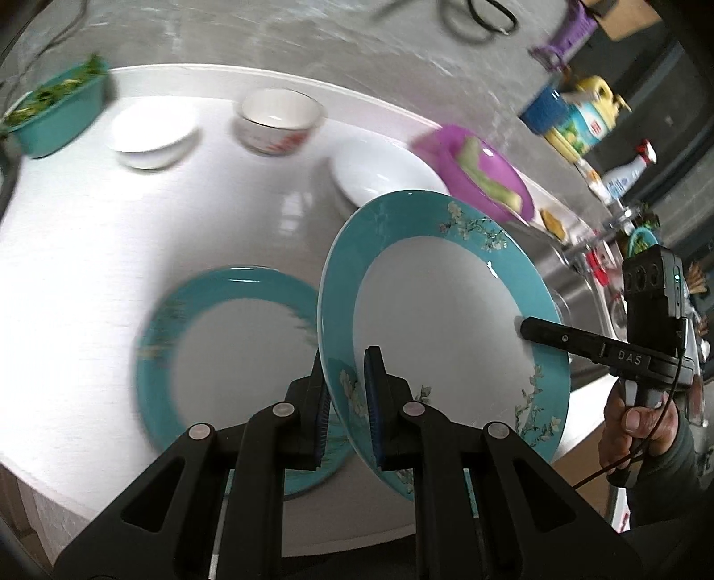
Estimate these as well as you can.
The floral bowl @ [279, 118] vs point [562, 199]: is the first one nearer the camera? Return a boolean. True
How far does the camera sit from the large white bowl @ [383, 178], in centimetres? About 35 cm from the camera.
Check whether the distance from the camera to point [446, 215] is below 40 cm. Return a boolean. True
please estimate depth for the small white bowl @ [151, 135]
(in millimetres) 253 mm.
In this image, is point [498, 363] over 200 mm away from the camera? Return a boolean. False
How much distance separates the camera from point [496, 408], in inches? Looks like 6 in.
